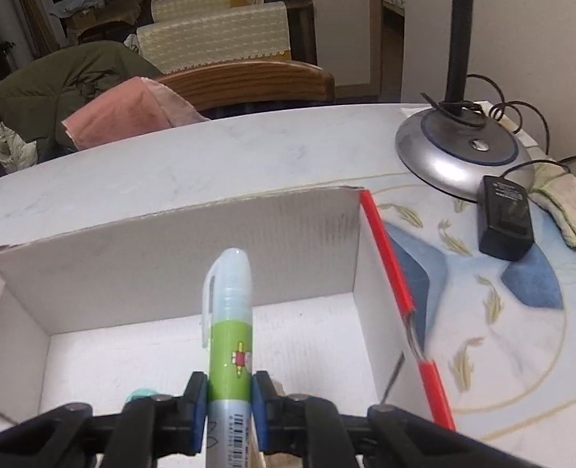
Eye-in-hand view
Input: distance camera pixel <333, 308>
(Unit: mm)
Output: around 316 mm
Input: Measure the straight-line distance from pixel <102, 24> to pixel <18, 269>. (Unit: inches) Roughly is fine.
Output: around 129 in
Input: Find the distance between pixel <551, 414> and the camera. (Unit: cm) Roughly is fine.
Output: around 24 cm
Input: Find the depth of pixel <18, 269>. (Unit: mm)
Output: around 246 mm
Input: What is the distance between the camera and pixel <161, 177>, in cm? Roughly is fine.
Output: around 46 cm
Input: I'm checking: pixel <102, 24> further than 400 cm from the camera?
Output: nope
